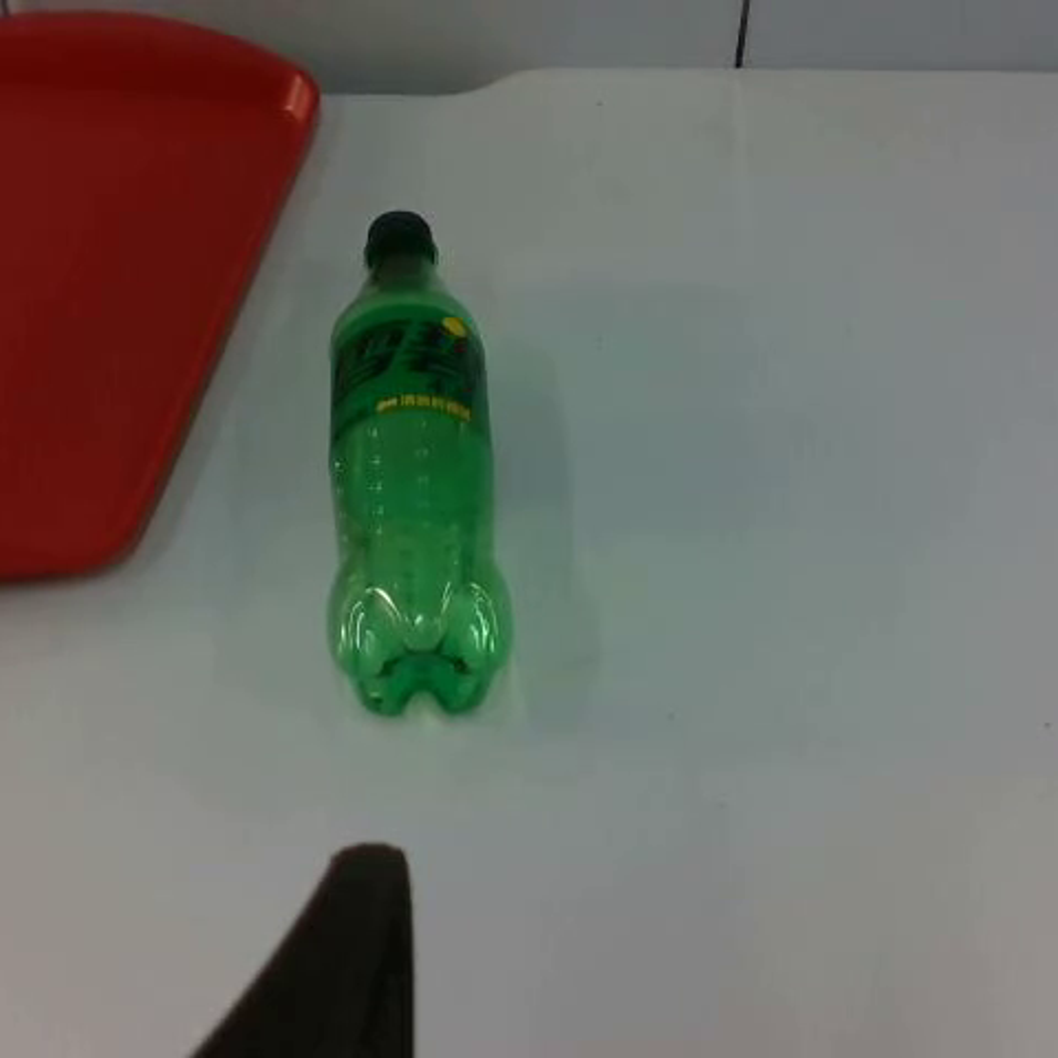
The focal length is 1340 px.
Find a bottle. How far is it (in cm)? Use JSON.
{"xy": [419, 616], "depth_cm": 43.8}
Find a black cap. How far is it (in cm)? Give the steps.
Location: (395, 232)
Edges: (367, 241), (430, 234)
Size in the image = √((430 - 367)² + (241 - 234)²) = 63 px
Physical size ≈ 2.7 cm
Distance = focal length × physical size / size in the image = 1340 × 2.7 / 63 = 57.4 cm
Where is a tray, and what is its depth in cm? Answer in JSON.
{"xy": [23, 210], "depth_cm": 65.6}
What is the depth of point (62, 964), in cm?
40.8
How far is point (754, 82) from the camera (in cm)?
71.9
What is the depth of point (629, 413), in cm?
55.9
